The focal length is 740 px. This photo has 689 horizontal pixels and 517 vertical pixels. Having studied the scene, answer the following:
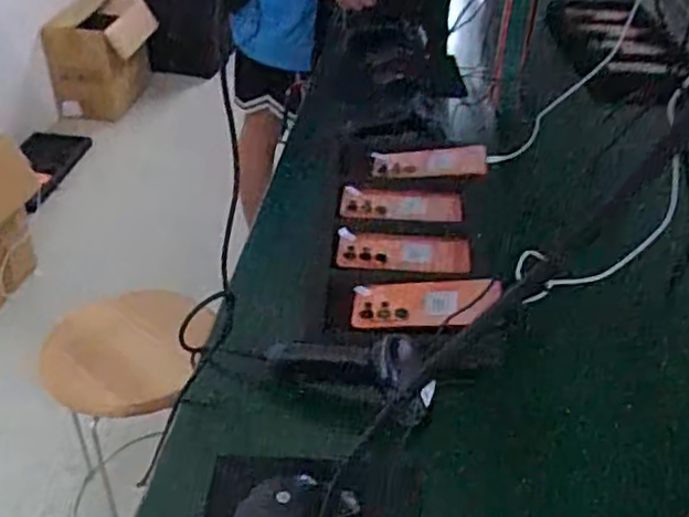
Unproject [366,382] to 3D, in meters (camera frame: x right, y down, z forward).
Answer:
(0.022, 0.127, 0.748)

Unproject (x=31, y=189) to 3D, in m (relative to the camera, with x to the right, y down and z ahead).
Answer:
(-0.735, -0.161, 1.748)

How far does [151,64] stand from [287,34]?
1.046 metres

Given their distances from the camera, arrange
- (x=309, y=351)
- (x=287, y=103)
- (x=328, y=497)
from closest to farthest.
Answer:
(x=328, y=497) → (x=309, y=351) → (x=287, y=103)

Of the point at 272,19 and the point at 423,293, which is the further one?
the point at 272,19

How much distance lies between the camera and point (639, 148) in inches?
41.37

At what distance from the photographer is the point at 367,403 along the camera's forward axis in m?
0.734

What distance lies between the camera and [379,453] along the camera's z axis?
2.263 feet

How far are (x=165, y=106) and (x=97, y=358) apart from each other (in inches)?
62.77

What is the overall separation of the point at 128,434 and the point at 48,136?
4.817ft

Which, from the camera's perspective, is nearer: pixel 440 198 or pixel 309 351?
pixel 309 351

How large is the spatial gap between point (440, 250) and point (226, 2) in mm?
1640

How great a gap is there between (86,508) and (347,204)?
0.810 meters

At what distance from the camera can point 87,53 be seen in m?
2.540

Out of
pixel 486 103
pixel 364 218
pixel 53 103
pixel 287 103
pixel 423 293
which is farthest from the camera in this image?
pixel 53 103

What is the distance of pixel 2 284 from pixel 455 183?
120.3cm

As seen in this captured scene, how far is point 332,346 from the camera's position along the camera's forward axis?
782mm

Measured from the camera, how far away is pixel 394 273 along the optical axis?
906 millimetres

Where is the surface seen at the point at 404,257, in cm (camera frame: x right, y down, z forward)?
(7.7, -0.1, 93.7)

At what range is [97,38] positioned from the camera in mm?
2523

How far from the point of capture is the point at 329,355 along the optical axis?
2.531ft

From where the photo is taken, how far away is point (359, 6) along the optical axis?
1.515 m

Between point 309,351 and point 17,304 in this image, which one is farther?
point 17,304
